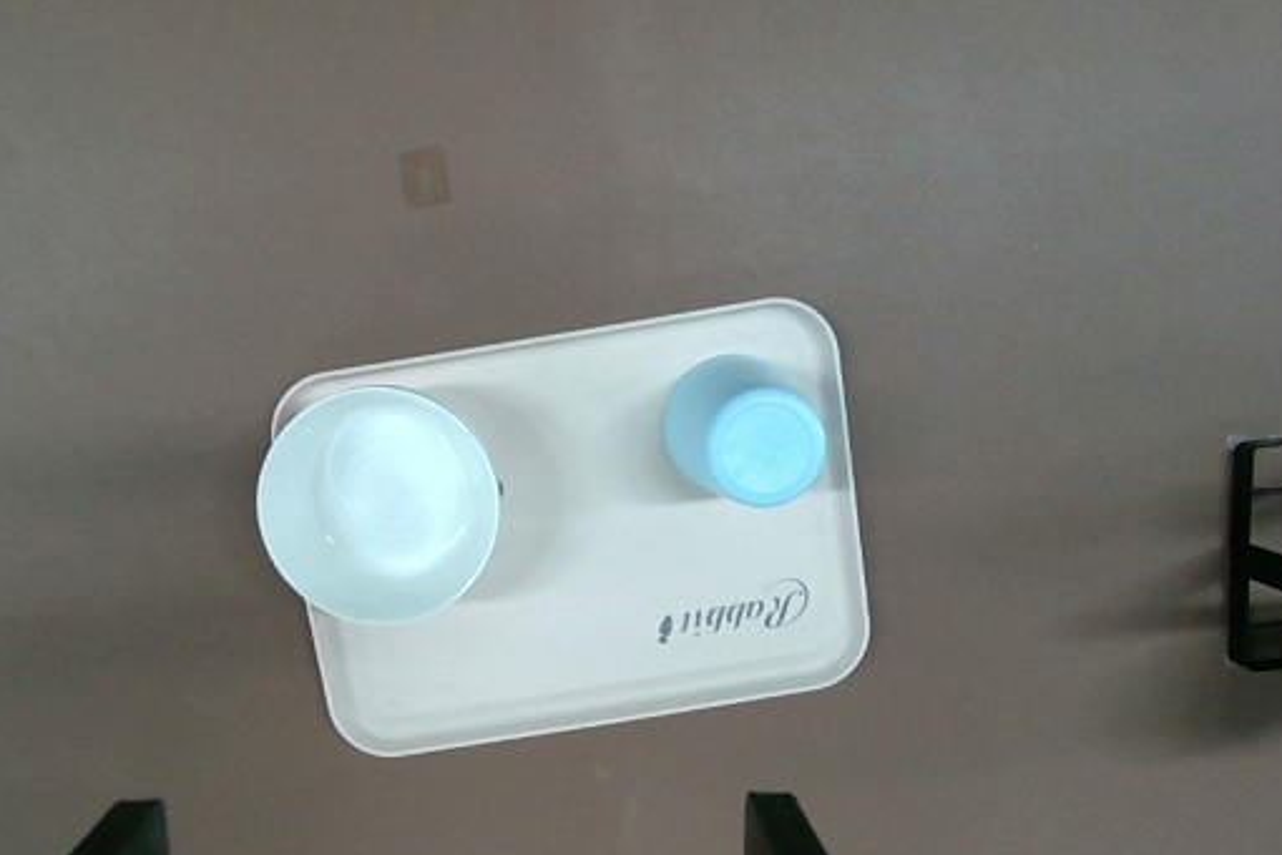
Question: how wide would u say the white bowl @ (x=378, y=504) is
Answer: My estimate is 12.0cm.

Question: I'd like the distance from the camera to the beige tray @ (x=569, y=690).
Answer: Close to 55.5cm.

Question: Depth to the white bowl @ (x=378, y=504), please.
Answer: The white bowl @ (x=378, y=504) sits about 52.0cm away.

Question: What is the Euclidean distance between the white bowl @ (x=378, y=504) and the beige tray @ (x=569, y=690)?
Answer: 15.3cm

